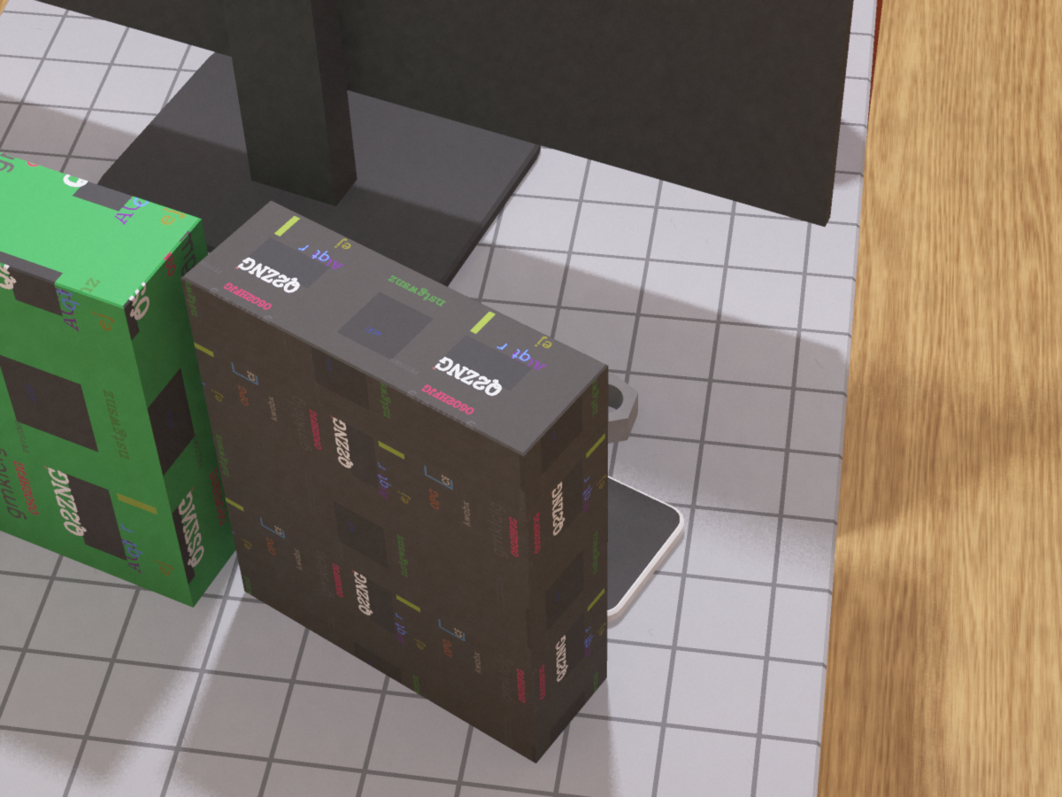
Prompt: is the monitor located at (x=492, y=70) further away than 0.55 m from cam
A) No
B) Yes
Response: B

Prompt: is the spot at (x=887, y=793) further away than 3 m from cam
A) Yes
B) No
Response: B

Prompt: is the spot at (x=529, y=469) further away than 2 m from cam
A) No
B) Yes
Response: A

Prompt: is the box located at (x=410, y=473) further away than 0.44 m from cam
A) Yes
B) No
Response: A

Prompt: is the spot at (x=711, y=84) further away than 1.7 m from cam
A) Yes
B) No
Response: B

